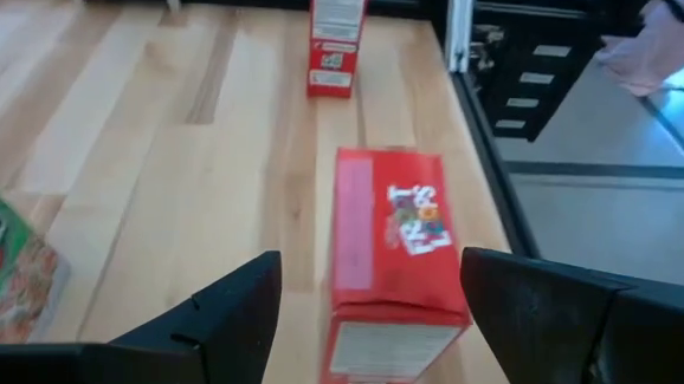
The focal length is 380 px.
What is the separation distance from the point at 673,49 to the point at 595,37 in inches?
96.16

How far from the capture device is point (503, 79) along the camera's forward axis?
1.859ft

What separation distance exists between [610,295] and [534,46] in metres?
0.561

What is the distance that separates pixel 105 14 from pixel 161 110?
0.624ft

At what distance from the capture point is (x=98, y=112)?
324 mm

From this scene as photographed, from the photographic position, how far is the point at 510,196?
31.3 centimetres

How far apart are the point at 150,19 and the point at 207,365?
0.473 meters

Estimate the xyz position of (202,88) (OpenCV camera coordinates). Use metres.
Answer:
(-0.131, -0.098, 0.361)

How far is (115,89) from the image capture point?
34.7 centimetres

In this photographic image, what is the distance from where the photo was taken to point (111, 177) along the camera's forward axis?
28.2 centimetres

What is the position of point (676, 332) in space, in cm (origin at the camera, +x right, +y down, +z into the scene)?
(4.1, 1.7, 4.7)

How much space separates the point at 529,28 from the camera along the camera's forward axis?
512 mm

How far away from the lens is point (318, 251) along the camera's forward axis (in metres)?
0.261

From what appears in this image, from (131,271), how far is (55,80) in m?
0.228

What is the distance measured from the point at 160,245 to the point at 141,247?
1.2 cm

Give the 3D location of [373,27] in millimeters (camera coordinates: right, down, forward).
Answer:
(38, -200, 470)

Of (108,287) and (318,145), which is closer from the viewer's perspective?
(108,287)

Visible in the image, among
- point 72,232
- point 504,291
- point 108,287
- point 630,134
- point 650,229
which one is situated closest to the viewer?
point 504,291

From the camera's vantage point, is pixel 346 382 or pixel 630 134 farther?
pixel 630 134

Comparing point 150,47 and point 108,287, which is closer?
point 108,287

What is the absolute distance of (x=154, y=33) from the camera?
41.3 centimetres

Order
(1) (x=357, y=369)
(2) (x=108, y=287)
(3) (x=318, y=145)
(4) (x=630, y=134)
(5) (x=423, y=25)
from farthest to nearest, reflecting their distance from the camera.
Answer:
(4) (x=630, y=134) > (5) (x=423, y=25) > (3) (x=318, y=145) > (2) (x=108, y=287) > (1) (x=357, y=369)

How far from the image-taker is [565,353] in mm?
66
